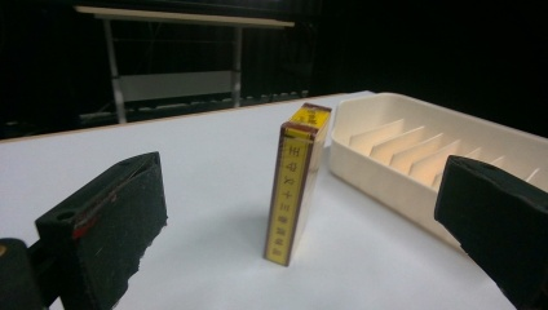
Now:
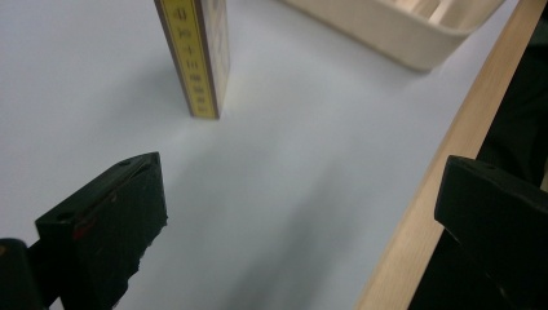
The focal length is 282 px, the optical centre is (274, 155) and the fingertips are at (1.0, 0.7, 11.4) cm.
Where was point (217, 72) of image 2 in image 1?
[299, 223]
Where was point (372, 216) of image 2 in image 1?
out of view
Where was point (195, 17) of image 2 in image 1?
[301, 171]
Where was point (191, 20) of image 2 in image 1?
[298, 173]
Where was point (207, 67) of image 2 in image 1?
[296, 213]
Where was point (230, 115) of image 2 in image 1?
[298, 265]
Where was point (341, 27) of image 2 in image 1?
[409, 216]
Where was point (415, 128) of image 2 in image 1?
out of view
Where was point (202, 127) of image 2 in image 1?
[271, 269]
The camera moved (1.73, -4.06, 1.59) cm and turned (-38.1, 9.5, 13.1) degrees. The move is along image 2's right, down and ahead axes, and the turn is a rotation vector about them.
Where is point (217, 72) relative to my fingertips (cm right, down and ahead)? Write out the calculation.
Match in image 1: (299, 223)
Lens distortion: small
Without the rotation = (299, 223) rotated by (38.1, -9.5, -13.1) degrees = (243, 25)
Shift in y = 25 - 72 = -47 px
Pixels from centre = 25 - 155 = -130 px
Depth = (focal length · move down - pixels from centre · move ahead) / shift = (282 · (-4.06) - (-130) · 1.59) / (-47) = (-1144.92 - (-206.7)) / (-47) = -938.22 / (-47) = 20.0 cm
Right of the camera = (x - centre x) · depth / focal length = (217 - 274) · 20.0 / 282 = -4.0 cm
Down from the camera = (y - centre y) · depth / focal length = (72 - 155) · 20.0 / 282 = -5.9 cm
Offset = (right, down, depth) - fingertips = (-4.0, -5.9, 20.0) - (1.0, 0.7, 11.4) = (-5.0, -6.6, 8.6) cm
Is that point where the fingertips would close? no
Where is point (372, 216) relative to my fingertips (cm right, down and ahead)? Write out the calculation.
Match in image 1: out of view, so can't triangulate
Depth by eye ≈ 19.7 cm
Right of the camera = (x - centre x) · depth / focal length = (372 - 274) · 19.7 / 282 = 6.8 cm
Down from the camera = (y - centre y) · depth / focal length = (216 - 155) · 19.7 / 282 = 4.3 cm
Offset = (right, down, depth) - fingertips = (6.8, 4.3, 19.7) - (1.0, 0.7, 11.4) = (5.8, 3.6, 8.3) cm
Is that point where the fingertips would close? no
